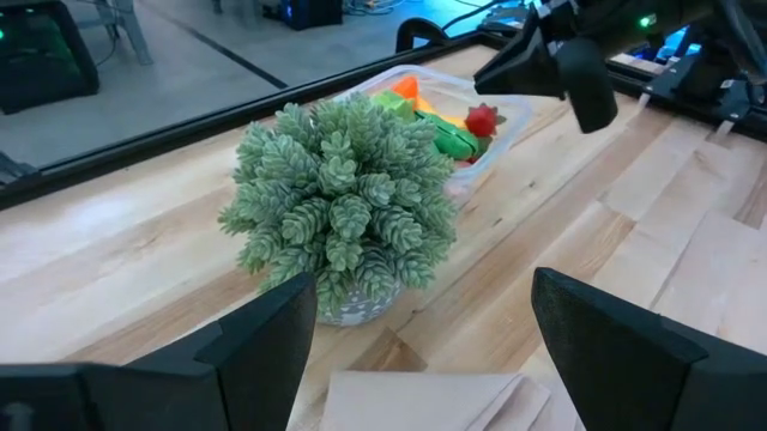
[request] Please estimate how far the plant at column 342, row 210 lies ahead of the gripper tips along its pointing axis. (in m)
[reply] around 0.086m
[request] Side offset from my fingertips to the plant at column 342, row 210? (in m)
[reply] left by 0.033m
